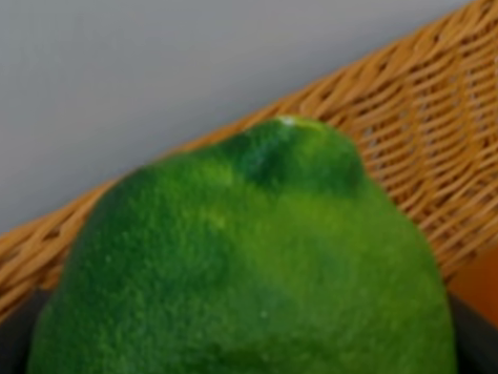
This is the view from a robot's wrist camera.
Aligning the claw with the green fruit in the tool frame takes 0 millimetres to the right and 30 millimetres up.
